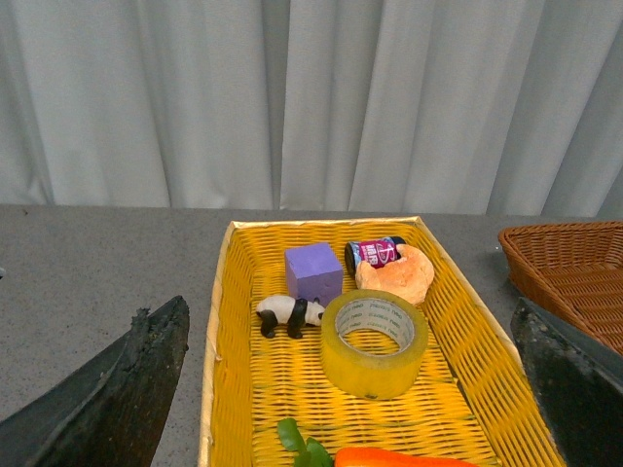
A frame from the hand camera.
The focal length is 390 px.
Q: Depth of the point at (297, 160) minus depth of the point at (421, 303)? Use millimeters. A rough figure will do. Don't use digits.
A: One hundred forty-three millimetres.
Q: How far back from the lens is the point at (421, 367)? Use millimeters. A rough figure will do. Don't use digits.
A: Four hundred seventeen millimetres.
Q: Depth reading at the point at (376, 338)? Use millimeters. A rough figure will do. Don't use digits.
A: Four hundred fifty-one millimetres.
